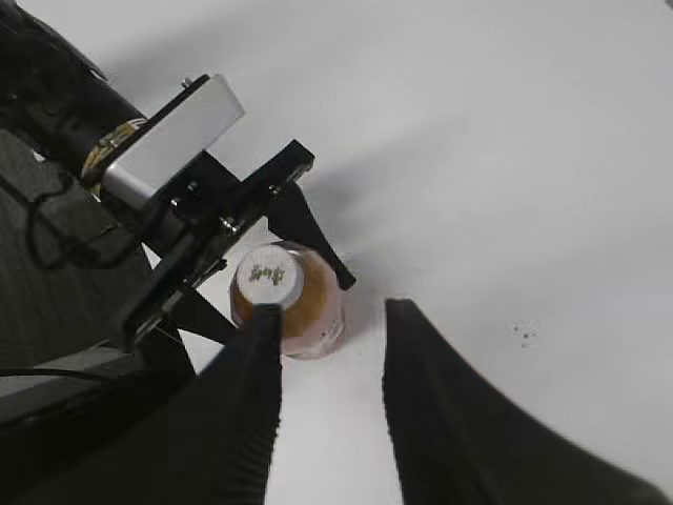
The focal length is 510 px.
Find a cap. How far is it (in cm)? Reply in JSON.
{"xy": [269, 274], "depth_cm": 24.1}
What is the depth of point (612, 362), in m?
0.422
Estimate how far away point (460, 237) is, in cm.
46.1
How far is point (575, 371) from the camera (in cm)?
42.2
